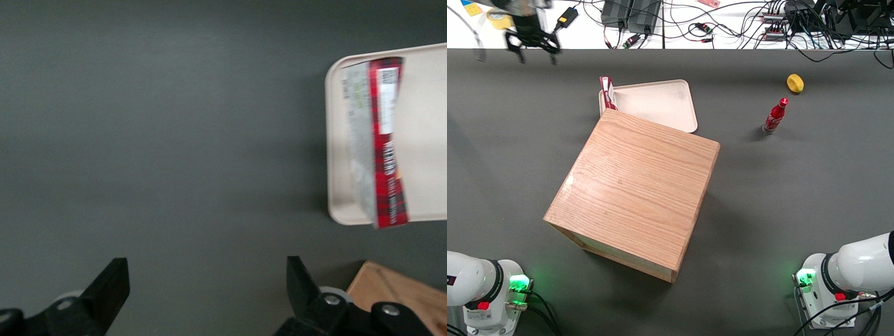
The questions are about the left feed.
[request] Let me know whether the tray at (426, 126) is farther from the camera than 20 centimetres. Reply YES or NO.
[reply] YES.
[request] In terms of distance from the camera, does pixel (386, 168) exceed pixel (417, 221)? Reply YES or NO.
[reply] NO.
[request] Could you check if pixel (181, 267) is closer to the camera than 110 centimetres? Reply YES or NO.
[reply] YES.
